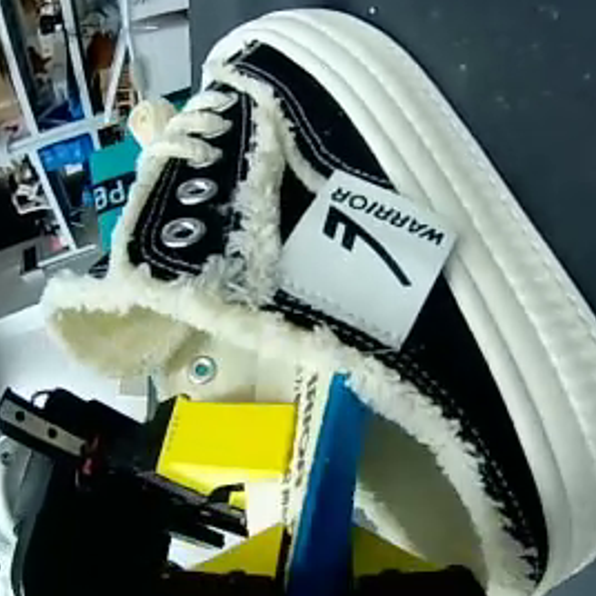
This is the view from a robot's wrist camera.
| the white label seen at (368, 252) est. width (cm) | 3 |
